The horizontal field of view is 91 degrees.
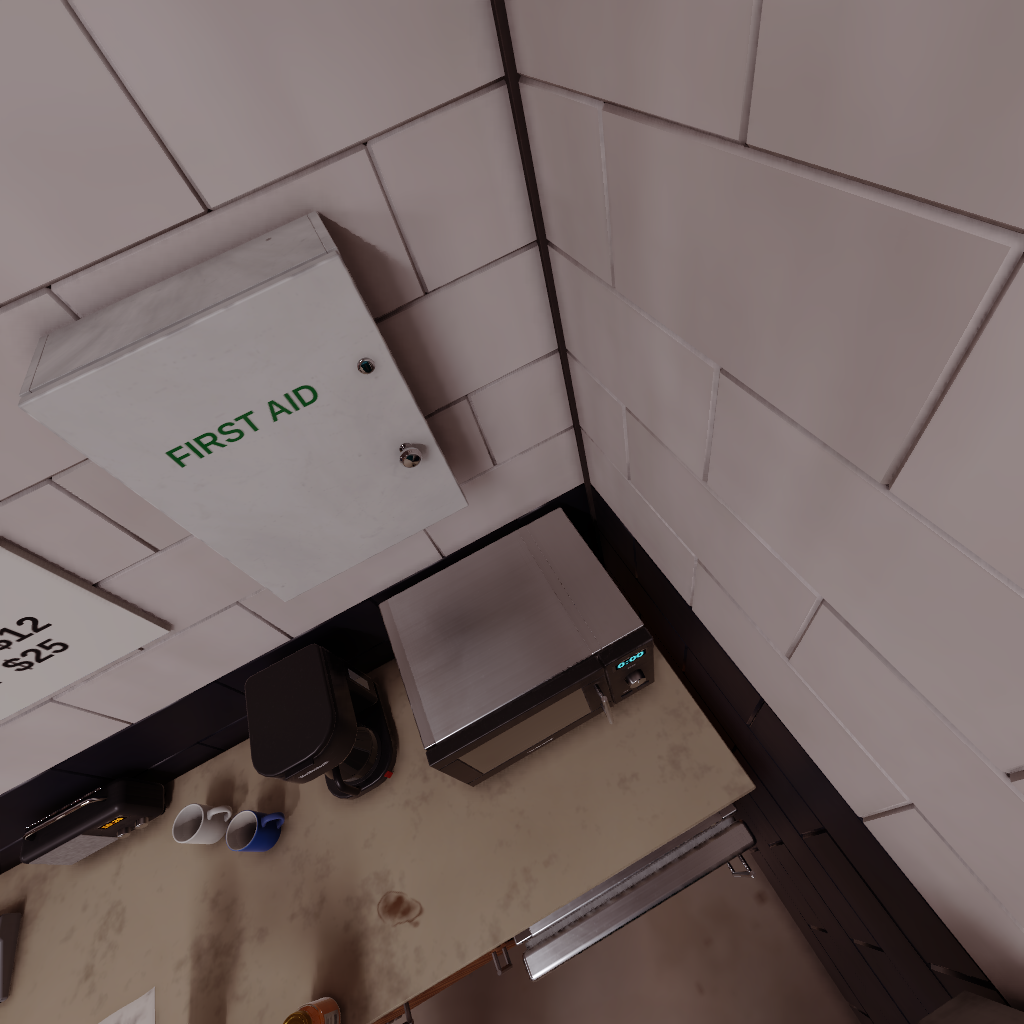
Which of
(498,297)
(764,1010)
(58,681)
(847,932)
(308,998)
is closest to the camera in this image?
(498,297)

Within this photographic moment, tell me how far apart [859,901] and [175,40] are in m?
1.587

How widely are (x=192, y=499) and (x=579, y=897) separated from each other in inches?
42.71

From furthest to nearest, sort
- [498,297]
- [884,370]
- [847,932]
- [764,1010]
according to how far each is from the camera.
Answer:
[764,1010]
[847,932]
[498,297]
[884,370]

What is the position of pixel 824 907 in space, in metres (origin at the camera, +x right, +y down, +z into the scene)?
(0.729, 0.923, 1.164)

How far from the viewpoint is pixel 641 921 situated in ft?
5.418

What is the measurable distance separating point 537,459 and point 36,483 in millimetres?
835

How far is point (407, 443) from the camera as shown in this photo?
0.734 metres

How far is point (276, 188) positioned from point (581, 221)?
1.215ft

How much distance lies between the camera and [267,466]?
0.665 m

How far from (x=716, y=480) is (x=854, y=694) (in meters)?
0.298

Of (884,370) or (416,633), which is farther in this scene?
(416,633)

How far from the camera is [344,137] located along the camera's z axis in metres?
0.585

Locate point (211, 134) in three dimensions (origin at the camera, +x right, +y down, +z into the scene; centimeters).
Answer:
(-32.3, -40.6, 53.6)

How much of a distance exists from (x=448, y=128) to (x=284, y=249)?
259 millimetres

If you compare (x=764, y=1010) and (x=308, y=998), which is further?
(x=764, y=1010)

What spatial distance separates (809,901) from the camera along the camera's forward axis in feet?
4.151

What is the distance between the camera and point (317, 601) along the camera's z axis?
112.0cm

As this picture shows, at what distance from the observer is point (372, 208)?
2.118 ft

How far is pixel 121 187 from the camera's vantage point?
535 mm

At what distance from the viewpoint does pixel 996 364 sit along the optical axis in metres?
0.281

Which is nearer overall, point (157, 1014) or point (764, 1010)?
point (157, 1014)

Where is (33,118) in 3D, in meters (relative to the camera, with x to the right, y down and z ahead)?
(-0.458, -0.377, 0.477)
